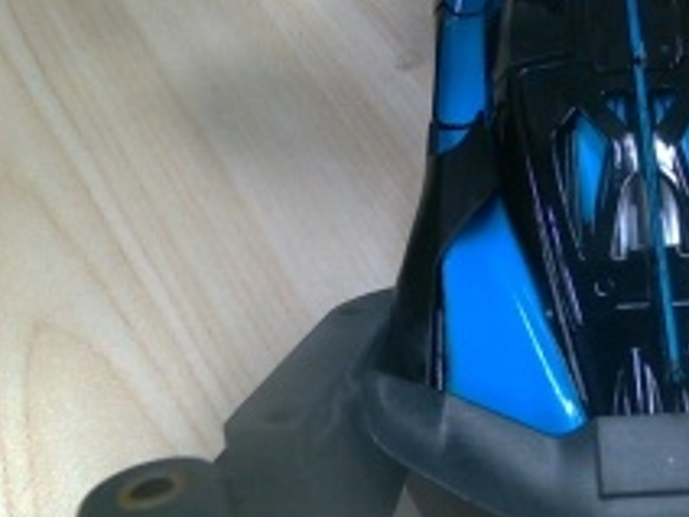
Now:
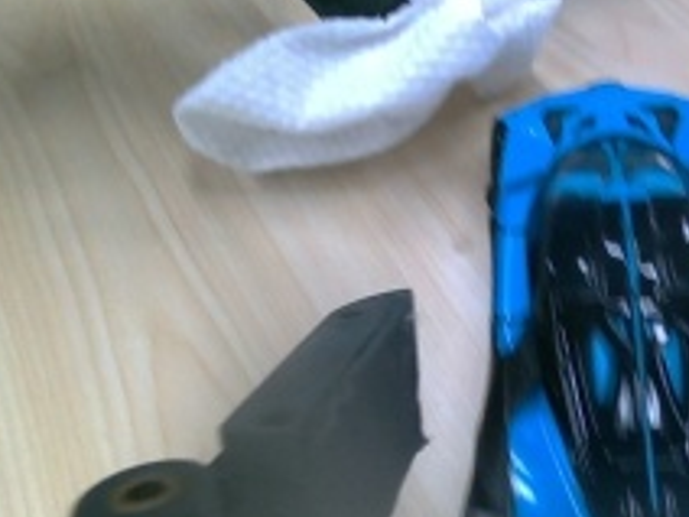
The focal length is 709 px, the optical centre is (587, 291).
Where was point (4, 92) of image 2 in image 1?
out of view
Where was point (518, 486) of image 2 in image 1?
[456, 338]
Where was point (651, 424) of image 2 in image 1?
[667, 244]
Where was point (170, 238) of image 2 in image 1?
[21, 67]
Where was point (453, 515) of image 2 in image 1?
hidden
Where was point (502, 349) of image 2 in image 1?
[440, 151]
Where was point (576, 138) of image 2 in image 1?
out of view
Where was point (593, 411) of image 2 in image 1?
[576, 230]
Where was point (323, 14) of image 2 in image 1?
out of view
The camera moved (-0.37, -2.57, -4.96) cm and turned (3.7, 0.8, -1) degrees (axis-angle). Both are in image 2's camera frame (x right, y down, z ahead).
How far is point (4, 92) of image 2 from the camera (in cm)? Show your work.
Match in image 1: out of view, so can't triangulate
Depth by eye ≈ 23.9 cm
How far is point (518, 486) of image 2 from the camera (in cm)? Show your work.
Match in image 1: (456, 338)
Lens distortion: small
Without the rotation = (456, 338) rotated by (-3.7, -0.8, 1) degrees = (444, 382)
Shift in y = 382 − 486 = -104 px
Pixels from centre = 382 − 291 = 91 px
Depth = (focal length × move down − pixels from centre × move ahead) / shift = (709 × (-2.57) − 91 × (-4.96)) / (-104) = (-1822.13 − (-451.36)) / (-104) = -1370.77 / (-104) = 13.2 cm
